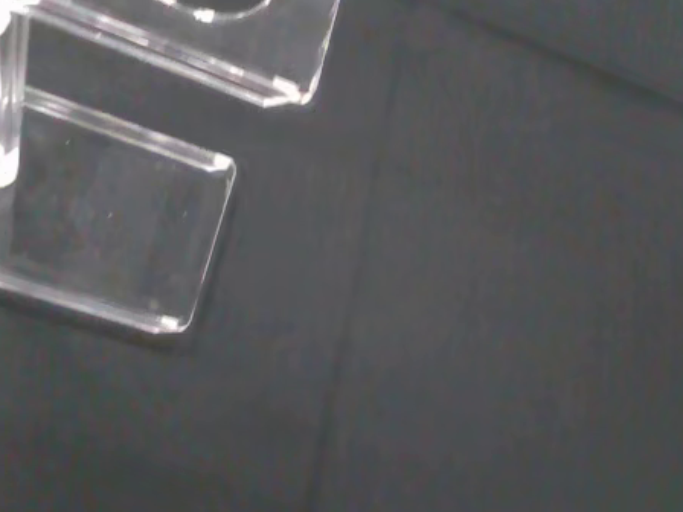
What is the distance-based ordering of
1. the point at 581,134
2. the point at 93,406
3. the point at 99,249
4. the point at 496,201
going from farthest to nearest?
1. the point at 581,134
2. the point at 496,201
3. the point at 99,249
4. the point at 93,406

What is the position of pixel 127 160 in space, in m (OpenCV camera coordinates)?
(-0.104, -0.046, 0.460)

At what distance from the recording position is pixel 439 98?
1.798 ft

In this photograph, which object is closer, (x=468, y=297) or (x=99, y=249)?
(x=99, y=249)

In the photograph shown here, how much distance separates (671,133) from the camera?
1.995 ft

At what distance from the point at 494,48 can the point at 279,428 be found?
286 mm

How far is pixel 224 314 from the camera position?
1.466ft

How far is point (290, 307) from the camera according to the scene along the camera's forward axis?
1.510 feet

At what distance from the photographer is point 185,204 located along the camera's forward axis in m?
0.46

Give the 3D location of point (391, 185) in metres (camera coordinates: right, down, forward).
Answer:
(0.027, -0.039, 0.511)

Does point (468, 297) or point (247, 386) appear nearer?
point (247, 386)

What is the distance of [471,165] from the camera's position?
0.54 metres

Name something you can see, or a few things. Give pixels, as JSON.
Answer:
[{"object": "clear rack", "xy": [137, 37]}]

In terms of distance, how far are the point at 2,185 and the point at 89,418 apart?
0.11 m

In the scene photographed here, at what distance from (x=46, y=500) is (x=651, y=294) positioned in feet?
1.15

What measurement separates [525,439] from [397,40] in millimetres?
245

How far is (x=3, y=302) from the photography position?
0.41 meters

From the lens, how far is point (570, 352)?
509mm
